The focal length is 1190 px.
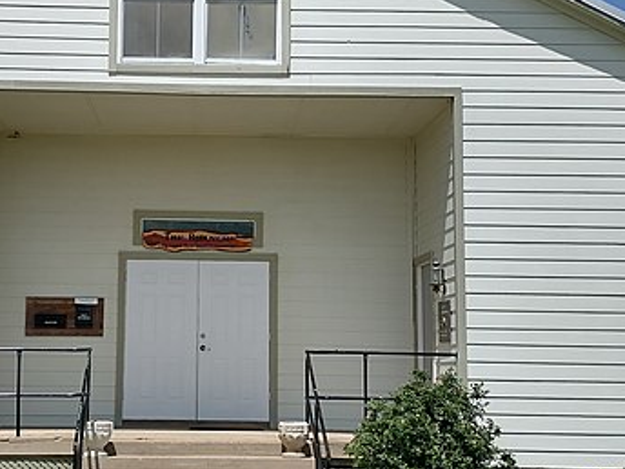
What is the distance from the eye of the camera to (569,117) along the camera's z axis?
13301 mm

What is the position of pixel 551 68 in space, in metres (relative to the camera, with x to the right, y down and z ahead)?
(2.60, -1.83, 13.34)

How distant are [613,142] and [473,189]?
64.4 inches

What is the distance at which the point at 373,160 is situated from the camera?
15.9m

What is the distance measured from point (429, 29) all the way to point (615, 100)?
85.1 inches

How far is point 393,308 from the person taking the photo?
51.4 ft

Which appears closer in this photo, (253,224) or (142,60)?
(142,60)

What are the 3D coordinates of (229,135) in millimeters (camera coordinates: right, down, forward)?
(-1088, -1300, 15536)

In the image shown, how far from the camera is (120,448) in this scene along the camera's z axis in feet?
40.4

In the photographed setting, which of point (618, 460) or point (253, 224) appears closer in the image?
point (618, 460)

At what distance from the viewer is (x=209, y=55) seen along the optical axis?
13003mm

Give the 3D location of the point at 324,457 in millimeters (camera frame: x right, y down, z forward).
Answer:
(106, 2173, 11711)

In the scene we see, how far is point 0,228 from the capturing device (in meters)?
15.1

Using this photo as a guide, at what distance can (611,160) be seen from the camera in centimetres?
1331

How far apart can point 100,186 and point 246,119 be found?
7.44 feet

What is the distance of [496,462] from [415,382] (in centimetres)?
155

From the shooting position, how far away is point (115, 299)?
15.3 meters

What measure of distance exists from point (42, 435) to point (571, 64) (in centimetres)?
715

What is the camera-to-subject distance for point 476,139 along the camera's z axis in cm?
1318

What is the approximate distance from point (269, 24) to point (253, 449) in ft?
15.2

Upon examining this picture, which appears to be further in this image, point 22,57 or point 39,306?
point 39,306
